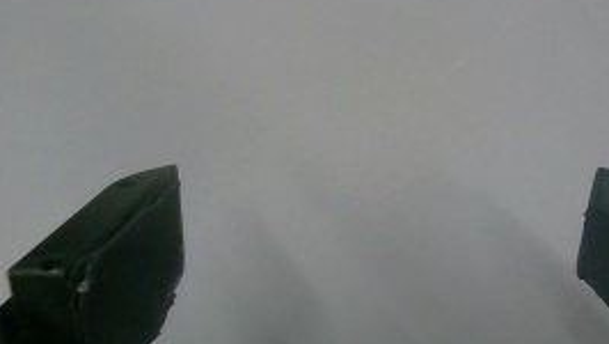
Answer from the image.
Tell me if pixel (539, 180) is beyond 0.27 m from the camera. Write 1 for yes and 0 for no.
=> 0
Give the depth of pixel (472, 228) relative to the camera.
=> roughly 0.162 m
How far back from the lens is pixel (541, 58)?
=> roughly 0.212 m
From where the camera stands, is pixel (438, 278) or pixel (360, 14) closer?
=> pixel (438, 278)
Please tell me the depth of pixel (122, 127) as seen from the camera.
=> roughly 0.212 m
depth of pixel (381, 79)
=> roughly 0.215 m
